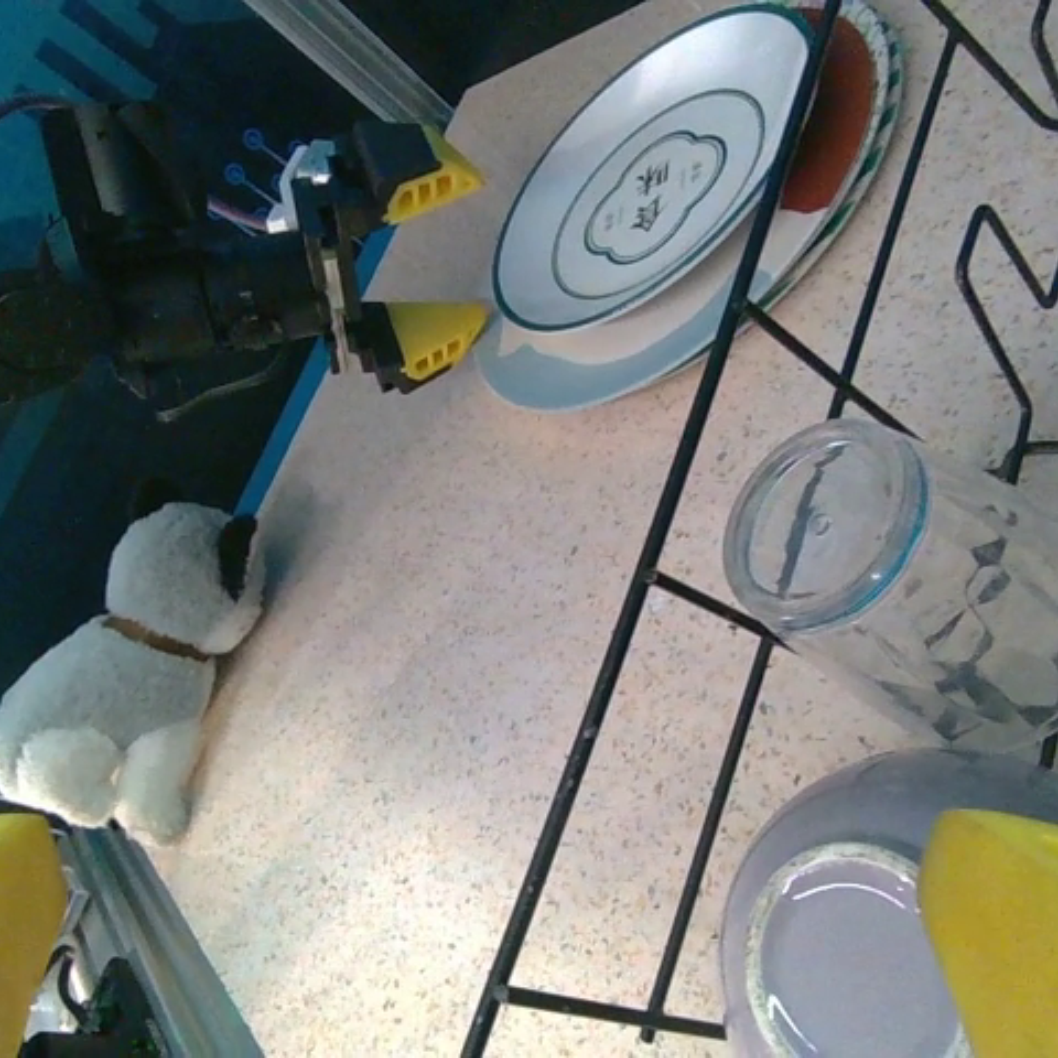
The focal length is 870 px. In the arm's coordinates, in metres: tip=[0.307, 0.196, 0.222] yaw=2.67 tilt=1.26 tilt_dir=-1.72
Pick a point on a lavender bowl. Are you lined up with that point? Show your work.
Lavender bowl: at (825, 937)
Spot straight below the gripper: (941, 1002)
Gap right in the picture ≈ -0.020 m
Gap up in the picture ≈ 0.015 m
Picture right, in the arm's axes = (cos(yaw), sin(yaw)) = (cos(2.67), sin(2.67)) = (-0.891, 0.454)
Picture up, in the arm's axes = (-sin(yaw), cos(yaw)) = (-0.454, -0.891)
Move = gap right × picture right + gap up × picture up = -0.020 × (-0.891, 0.454) + 0.015 × (-0.454, -0.891) = (0.011, -0.022) m
New position = tip + move = (0.307, 0.196) + (0.011, -0.022) = (0.318, 0.174) m
Length of the move = √(0.011² + (-0.022)²) = 0.025 m
Lined up (within 0.02 m)? 0.025 ≥ 0.02, so no
